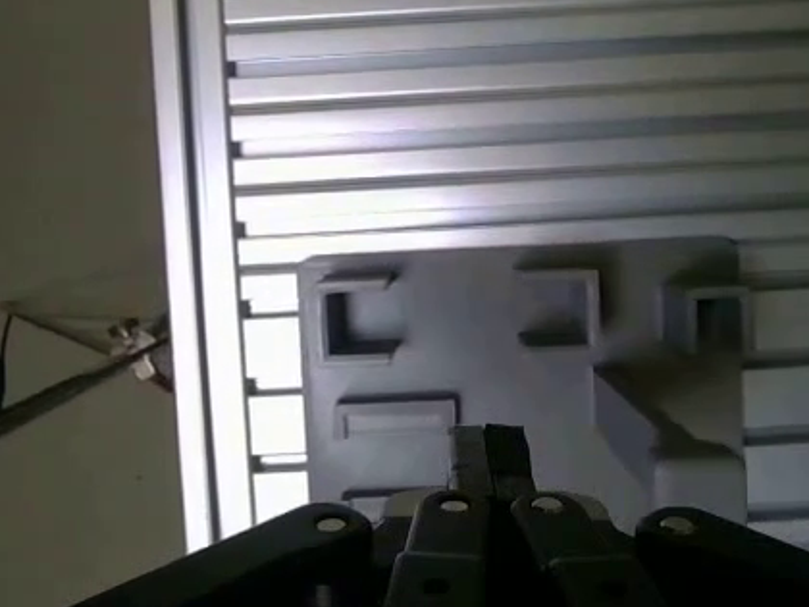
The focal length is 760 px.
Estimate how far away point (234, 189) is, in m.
0.38
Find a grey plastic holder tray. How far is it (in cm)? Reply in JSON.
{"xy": [536, 353], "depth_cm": 35.7}
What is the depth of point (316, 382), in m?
0.37
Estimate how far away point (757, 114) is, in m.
0.37
